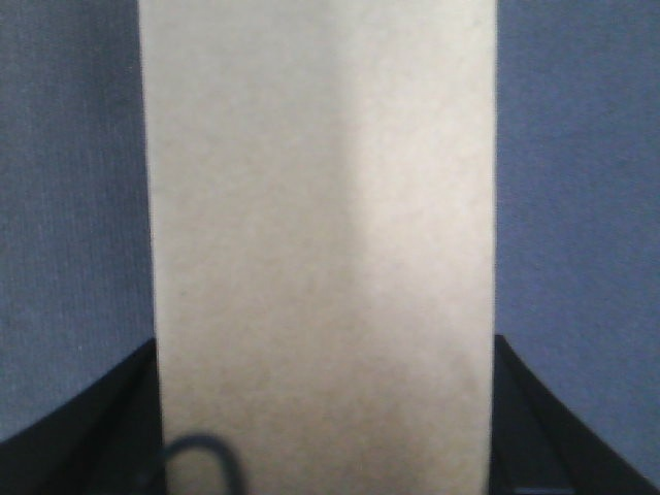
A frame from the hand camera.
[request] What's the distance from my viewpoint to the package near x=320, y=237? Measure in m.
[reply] 0.075 m from the camera.
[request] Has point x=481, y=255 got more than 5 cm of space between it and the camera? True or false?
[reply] True.
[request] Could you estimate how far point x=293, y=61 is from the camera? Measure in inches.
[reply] Point x=293, y=61 sits about 2.9 in away.
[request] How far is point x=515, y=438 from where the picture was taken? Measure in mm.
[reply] I'd estimate 77 mm.
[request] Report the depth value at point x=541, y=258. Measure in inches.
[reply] I'd estimate 10.1 in.
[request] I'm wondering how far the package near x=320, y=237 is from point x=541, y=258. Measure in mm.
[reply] About 214 mm.
